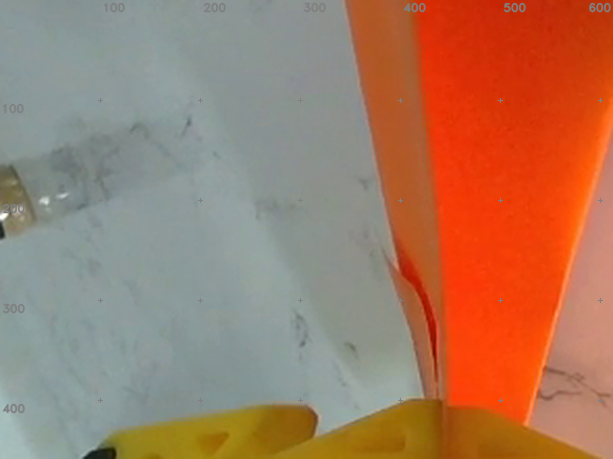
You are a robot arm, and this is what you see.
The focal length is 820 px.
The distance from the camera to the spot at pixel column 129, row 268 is 36.3 cm.
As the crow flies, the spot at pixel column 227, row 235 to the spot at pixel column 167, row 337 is 10.8 cm.
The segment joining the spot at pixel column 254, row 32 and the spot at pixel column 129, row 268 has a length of 18.3 cm.
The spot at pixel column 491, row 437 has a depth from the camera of 8.2 cm.
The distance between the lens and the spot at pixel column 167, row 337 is 35.8 cm.
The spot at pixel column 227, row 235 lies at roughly 26.4 cm from the camera.
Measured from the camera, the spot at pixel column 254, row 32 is 20.2 cm away.
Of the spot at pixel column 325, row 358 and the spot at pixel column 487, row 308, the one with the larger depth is the spot at pixel column 325, row 358.
